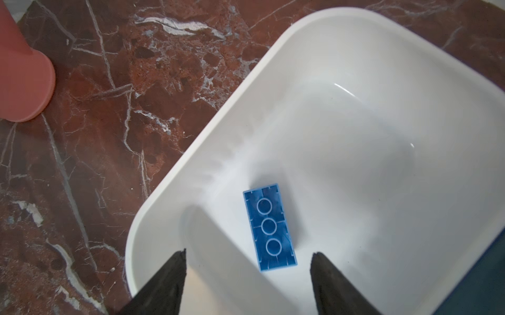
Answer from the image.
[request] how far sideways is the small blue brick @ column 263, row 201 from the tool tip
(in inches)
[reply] right 0.6
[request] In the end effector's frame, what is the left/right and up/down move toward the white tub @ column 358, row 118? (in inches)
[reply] right 4.2 and up 1.7
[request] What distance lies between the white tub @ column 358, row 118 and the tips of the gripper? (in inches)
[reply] 6.1
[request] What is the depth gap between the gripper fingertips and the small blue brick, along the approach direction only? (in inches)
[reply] 2.4
